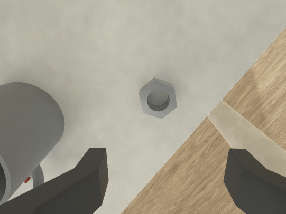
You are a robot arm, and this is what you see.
How far from the camera would you say the mug at (16,138) is? [inches]
Answer: 5.3 inches
Which sits closer to the camera, the point at (24,73) or the point at (172,158), in this frame?
Answer: the point at (24,73)
Is the camera closer to the point at (217,4) than to the point at (265,101)?
Answer: yep
Distance of the point at (191,195) from the lens? [inches]
Answer: 52.4 inches
Please report the distance between the lens and the point at (174,146). [inches]
Answer: 8.2 inches
